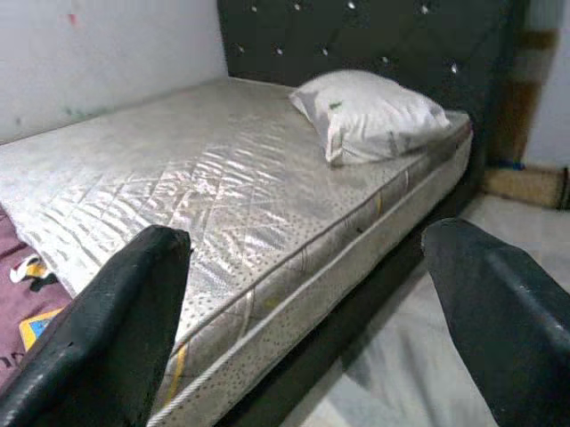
How much more distant than the spot at (187, 194) is the spot at (108, 170) (inches)?

roughly 5.8in

Looking at this photo, what's the depth of the spot at (45, 245) (inches)?

roughly 31.1in

Depth estimate for the spot at (198, 167), please. Use inches.

roughly 41.5in

Guess how far the spot at (477, 317) is from the lens. Use inches.

roughly 3.1in

